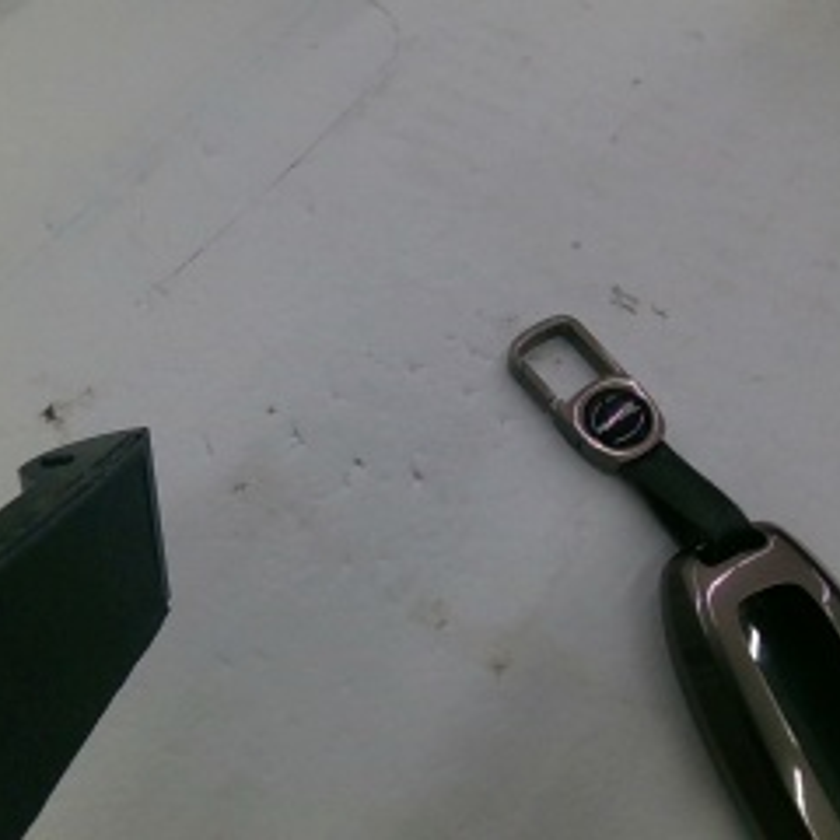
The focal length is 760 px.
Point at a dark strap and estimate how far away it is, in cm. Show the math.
Position in the image: (698, 516)
Endpoints: (641, 457), (735, 551)
Span in pixels = √((735 − 641)² + (551 − 457)²) = 133 px
Actual span ≈ 2.8 cm
Depth = focal length × actual span / span in pixels = 760 × 2.8 / 133 = 16.0 cm
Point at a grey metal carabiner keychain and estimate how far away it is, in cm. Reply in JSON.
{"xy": [827, 757], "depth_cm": 14.0}
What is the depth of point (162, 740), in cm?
15.0
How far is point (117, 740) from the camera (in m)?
0.150
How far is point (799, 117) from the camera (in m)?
0.233
